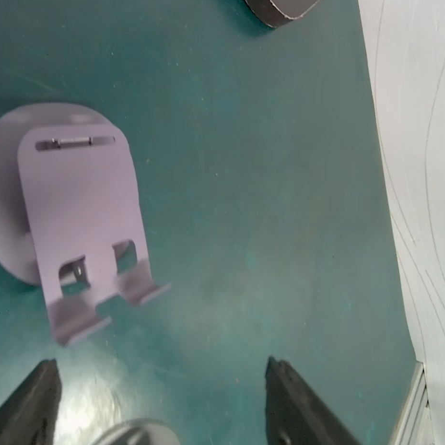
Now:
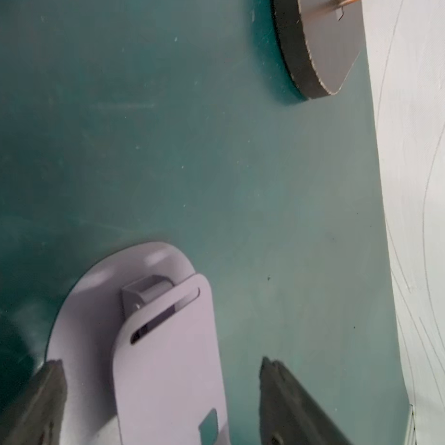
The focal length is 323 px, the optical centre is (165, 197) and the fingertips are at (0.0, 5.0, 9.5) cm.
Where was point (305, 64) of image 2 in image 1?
out of view
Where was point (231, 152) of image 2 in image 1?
[170, 54]
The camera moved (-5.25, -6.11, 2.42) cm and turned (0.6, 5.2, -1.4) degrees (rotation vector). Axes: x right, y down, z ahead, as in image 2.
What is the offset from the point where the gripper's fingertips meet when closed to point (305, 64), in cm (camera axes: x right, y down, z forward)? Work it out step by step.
Match in image 1: out of view, so can't triangulate
Estimated depth ≈ 24.1 cm
Right of the camera ≈ 10.4 cm
Down from the camera ≈ -9.3 cm
Offset = (right, down, depth) - fingertips = (10.4, -9.3, 24.1) - (0.0, 5.0, 9.5) = (10.4, -14.3, 14.6) cm
Is that point where the fingertips would close? no
